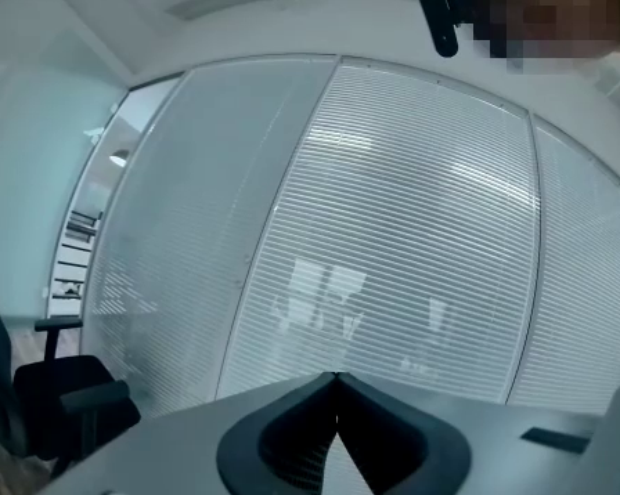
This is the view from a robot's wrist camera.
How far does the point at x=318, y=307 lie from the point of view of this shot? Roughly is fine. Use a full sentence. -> The point at x=318, y=307 appears at a camera distance of 70 centimetres.
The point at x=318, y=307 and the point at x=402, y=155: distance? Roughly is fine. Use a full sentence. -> The distance of the point at x=318, y=307 from the point at x=402, y=155 is about 69 centimetres.
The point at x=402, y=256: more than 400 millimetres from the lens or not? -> Yes
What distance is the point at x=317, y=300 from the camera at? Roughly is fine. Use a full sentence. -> Measured from the camera, the point at x=317, y=300 is 70 centimetres away.
